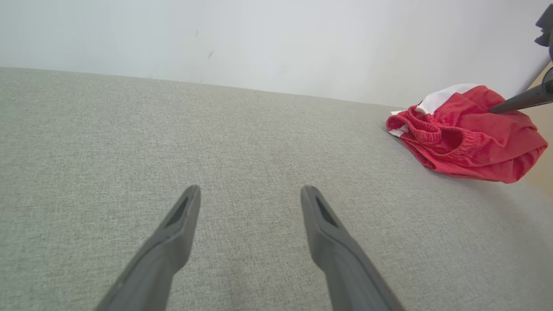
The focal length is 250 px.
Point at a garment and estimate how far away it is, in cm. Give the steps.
Pixel: (466, 138)
Edge pixels: (422, 100), (522, 176)
Size in the image = √((522 - 422)² + (176 - 100)²) = 126 px
Real size ≈ 15.5 cm
Depth = focal length × real size / size in the image = 250 × 15.5 / 126 = 30.8 cm
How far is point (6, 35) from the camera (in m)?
0.400
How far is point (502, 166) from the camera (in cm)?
30.9
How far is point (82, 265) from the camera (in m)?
0.135
